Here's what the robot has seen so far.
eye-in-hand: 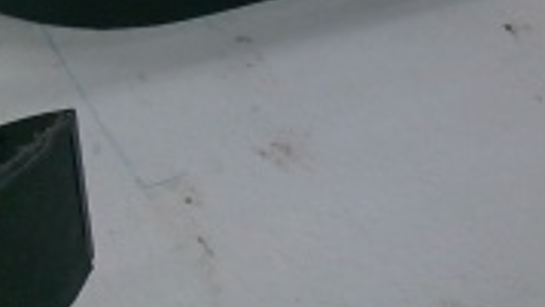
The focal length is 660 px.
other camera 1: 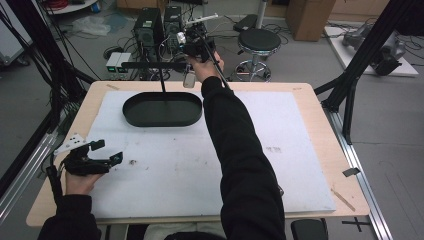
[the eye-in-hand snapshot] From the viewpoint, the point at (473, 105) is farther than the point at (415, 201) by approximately 3.8 cm.
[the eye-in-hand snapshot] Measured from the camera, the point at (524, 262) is 19.2 cm away.
